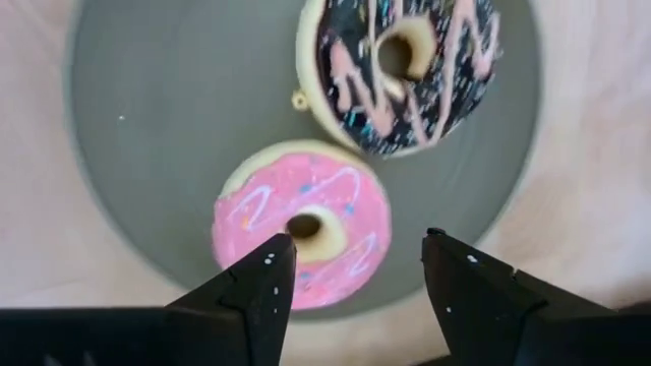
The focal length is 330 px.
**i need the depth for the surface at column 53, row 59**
Maybe 13.6 centimeters.

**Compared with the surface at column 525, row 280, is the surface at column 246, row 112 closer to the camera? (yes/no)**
no

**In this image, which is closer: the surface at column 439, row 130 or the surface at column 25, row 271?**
The surface at column 439, row 130 is closer to the camera.

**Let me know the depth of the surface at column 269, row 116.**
Roughly 15.7 centimeters from the viewpoint.

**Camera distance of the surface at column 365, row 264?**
Its depth is about 14.8 centimeters.

